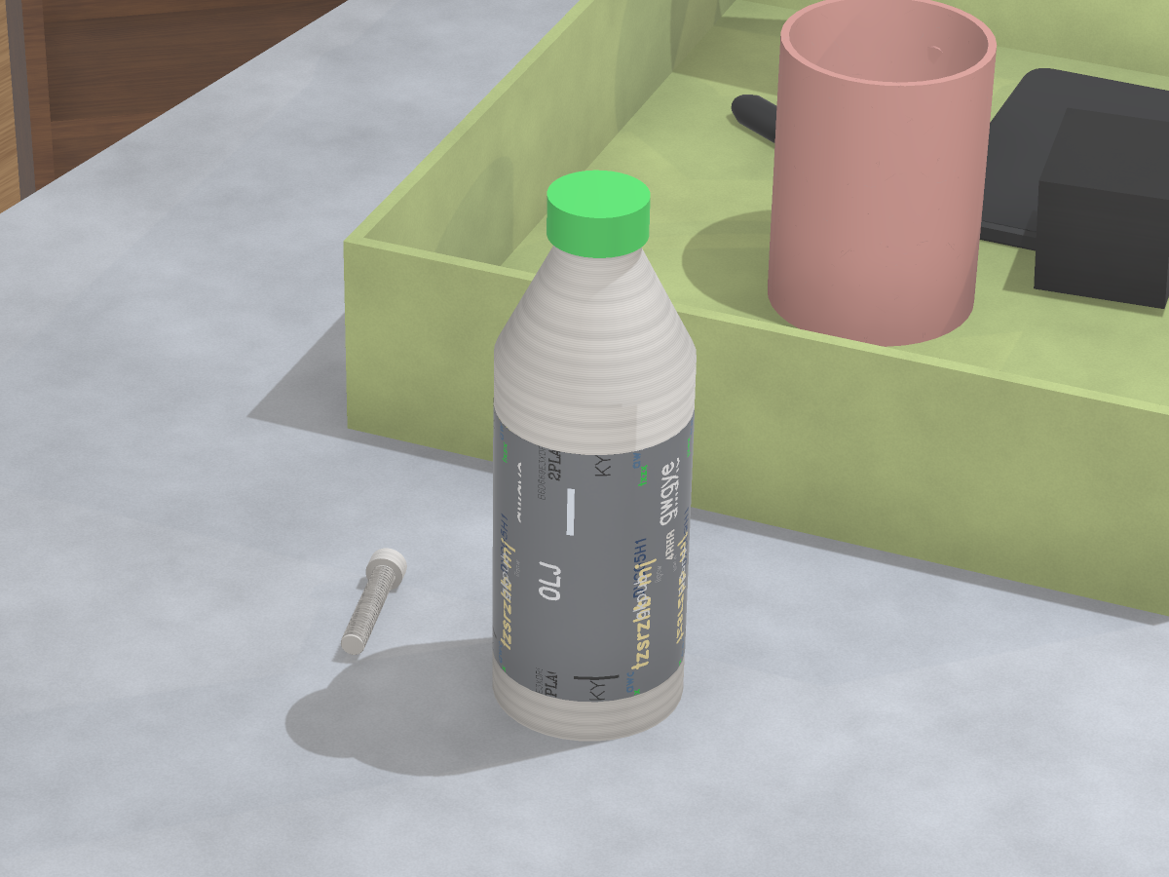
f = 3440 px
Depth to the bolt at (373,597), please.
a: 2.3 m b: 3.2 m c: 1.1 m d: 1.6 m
c
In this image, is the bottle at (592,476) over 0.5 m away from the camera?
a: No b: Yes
b
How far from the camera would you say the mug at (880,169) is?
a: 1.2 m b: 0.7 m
a
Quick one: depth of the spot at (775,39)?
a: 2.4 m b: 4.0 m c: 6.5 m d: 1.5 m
d
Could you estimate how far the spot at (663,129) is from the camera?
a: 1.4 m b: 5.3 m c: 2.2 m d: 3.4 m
a
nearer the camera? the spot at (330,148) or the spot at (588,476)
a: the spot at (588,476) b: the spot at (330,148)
a
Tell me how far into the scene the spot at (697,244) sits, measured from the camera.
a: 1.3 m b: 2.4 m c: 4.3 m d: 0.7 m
a
